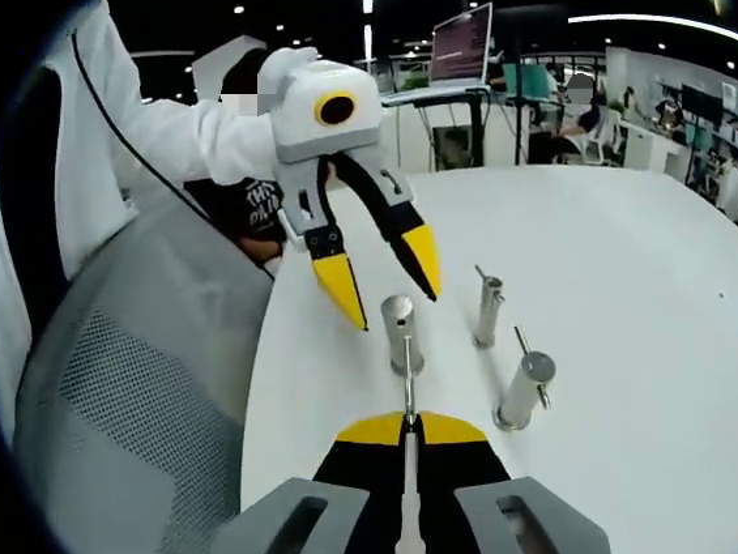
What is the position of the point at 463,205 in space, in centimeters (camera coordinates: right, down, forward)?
(14.1, -11.0, 39.4)

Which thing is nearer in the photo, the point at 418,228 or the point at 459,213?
the point at 418,228

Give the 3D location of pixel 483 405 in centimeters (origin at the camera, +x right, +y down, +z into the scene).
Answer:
(7.7, 8.8, 16.3)

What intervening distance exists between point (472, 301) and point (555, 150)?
2368mm

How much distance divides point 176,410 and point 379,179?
0.246m

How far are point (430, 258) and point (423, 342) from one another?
7.8 centimetres

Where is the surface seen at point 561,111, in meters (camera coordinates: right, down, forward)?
(1.532, -1.418, 1.569)

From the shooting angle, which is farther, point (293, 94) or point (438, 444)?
point (293, 94)

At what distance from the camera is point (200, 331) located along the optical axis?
227 mm

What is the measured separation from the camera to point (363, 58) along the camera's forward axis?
3702 millimetres

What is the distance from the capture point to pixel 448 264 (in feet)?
0.947

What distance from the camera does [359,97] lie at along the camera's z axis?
0.147 meters

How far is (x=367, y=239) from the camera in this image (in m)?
0.360

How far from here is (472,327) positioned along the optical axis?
0.716 ft

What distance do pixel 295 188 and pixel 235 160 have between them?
10.8cm

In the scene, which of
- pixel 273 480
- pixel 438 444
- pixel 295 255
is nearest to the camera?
pixel 438 444

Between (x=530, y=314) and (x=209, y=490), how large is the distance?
1.051 feet

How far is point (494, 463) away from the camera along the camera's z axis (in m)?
0.059

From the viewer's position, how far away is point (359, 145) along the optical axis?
192 millimetres

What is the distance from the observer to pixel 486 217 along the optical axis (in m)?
0.356

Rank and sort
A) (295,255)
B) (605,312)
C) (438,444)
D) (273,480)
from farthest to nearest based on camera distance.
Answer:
(295,255)
(605,312)
(273,480)
(438,444)

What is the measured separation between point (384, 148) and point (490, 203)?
25.9cm

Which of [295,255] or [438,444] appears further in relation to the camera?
[295,255]
